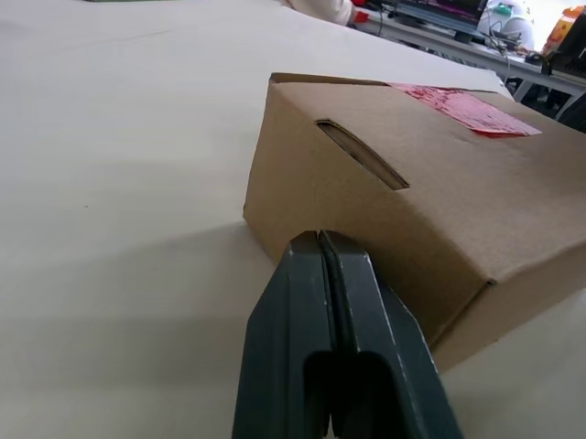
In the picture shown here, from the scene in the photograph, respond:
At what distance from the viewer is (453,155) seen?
0.354 ft

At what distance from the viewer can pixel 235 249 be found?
0.129 metres

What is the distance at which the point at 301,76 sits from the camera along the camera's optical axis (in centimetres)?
12.7

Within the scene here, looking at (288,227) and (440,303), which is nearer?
(440,303)

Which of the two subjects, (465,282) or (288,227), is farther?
(288,227)

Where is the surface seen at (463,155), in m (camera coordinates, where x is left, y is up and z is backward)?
(-0.053, 0.020, -0.110)

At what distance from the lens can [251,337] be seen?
2.51 inches

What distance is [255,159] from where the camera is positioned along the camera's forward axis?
0.419ft

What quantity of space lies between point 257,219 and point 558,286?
102mm

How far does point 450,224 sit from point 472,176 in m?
0.032

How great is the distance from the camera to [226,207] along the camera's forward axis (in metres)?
0.145

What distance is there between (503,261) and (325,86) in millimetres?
83

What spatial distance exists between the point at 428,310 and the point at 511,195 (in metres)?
0.045

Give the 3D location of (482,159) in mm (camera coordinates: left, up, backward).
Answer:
(-60, 20, -112)

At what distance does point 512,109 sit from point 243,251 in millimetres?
148

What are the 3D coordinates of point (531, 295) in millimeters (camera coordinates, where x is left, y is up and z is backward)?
(-67, -20, -98)

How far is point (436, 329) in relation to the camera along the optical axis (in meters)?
0.075

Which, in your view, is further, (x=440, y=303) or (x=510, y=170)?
(x=510, y=170)

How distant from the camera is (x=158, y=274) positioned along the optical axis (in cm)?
11.1

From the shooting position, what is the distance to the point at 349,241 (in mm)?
88
